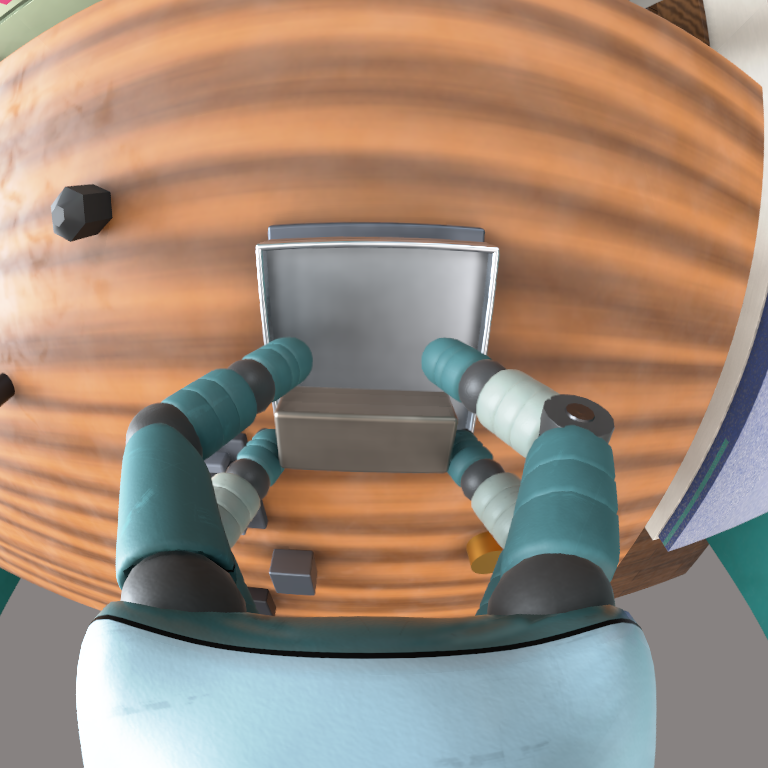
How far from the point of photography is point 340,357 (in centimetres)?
16.9

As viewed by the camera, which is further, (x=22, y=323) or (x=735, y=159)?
(x=22, y=323)

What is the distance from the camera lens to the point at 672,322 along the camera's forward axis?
20.5 cm

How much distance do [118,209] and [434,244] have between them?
181 mm

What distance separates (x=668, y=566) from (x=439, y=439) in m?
3.119

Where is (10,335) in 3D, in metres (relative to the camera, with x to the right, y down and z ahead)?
(-0.300, -0.039, 0.187)

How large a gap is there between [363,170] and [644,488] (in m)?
0.354

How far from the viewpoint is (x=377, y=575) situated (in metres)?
0.318

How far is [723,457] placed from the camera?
660 mm

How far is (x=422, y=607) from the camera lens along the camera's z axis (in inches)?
13.98

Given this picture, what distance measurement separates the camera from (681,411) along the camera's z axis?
0.243m

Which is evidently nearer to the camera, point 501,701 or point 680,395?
point 501,701

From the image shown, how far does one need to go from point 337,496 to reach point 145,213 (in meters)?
0.228

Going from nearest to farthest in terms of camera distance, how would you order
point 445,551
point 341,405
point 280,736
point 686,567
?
point 280,736 < point 341,405 < point 445,551 < point 686,567

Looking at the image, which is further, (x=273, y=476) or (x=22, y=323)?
(x=22, y=323)

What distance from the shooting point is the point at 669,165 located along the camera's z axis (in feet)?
0.503

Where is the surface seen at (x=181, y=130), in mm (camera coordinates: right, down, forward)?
(-107, -134, 143)

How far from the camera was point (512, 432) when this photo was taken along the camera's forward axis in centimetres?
8.4

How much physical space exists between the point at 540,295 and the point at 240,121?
0.190m

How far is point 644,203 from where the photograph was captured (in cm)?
16.7

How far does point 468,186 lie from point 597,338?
0.413ft

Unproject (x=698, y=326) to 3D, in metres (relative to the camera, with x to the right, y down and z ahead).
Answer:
(0.238, -0.043, 0.206)

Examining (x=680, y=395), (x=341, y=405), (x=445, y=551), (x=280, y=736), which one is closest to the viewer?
(x=280, y=736)
